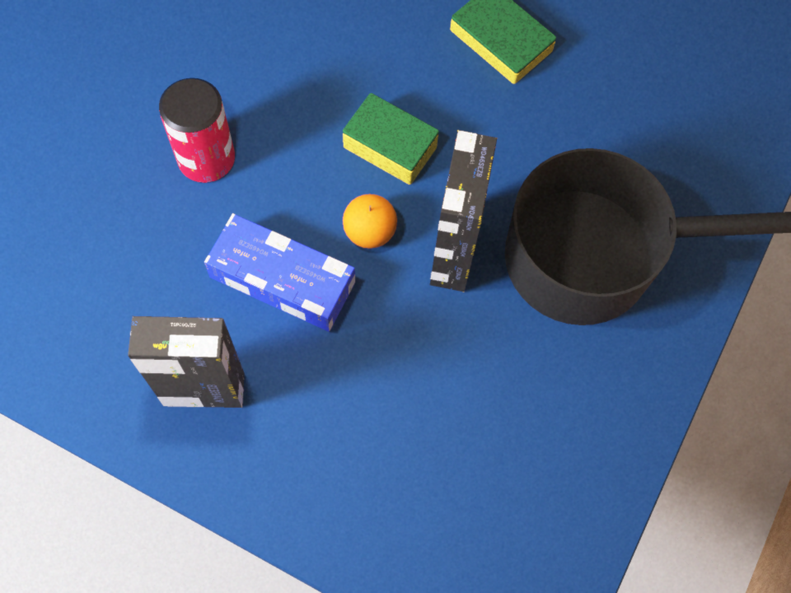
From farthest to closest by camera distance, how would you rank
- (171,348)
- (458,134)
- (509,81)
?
(509,81) → (458,134) → (171,348)

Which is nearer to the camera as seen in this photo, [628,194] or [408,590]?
[408,590]

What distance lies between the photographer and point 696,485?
1741mm

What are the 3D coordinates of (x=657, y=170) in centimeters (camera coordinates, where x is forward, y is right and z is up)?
(121.3, 30.6, 14.6)

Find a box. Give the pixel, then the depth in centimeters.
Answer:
(462, 209), 97.9 centimeters

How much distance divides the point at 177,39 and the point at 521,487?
668 millimetres

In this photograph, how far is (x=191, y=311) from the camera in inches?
44.73

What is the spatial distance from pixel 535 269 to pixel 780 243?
39.87 inches

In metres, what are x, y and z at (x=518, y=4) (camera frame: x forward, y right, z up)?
(1.291, 0.153, 0.362)

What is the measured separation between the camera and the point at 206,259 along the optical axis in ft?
3.646

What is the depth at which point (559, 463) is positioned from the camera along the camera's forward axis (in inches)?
42.78

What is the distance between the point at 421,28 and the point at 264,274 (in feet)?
1.273

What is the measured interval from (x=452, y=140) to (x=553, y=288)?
25.0 cm

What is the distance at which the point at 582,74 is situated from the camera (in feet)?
4.123

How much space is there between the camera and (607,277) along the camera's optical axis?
115.8 centimetres

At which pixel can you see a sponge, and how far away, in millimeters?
(390, 138), 1174 millimeters

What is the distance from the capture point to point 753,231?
1074mm

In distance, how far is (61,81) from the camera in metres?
1.235

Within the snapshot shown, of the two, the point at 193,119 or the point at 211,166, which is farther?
the point at 211,166
